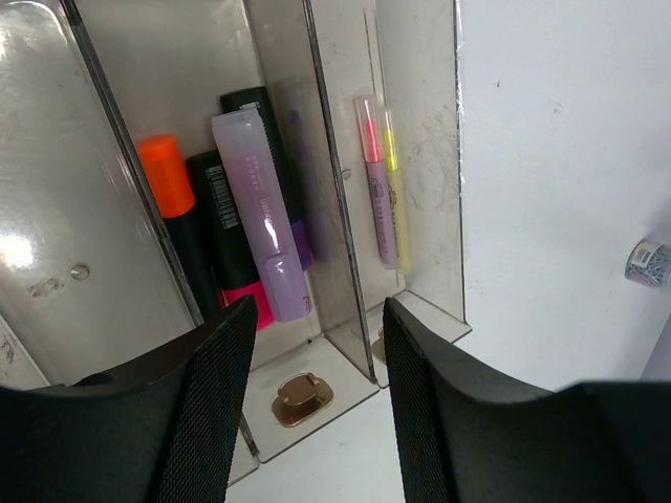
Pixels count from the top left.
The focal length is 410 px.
* **end effector tip to the brass-coloured label holder @ 302,396 distance:** 12.4 cm
* **remaining stroke from the fingertips to the thin pink stick @ 372,178:** 12.3 cm
* **gripper advance to level with the yellow stick @ 395,204:** 12.1 cm
* **fingertip distance (the lilac marker @ 262,210):** 7.3 cm
* **gripper tip distance to the orange marker @ 169,180:** 9.0 cm
* **the yellow stick @ 395,204 lateral side relative to the gripper:** right
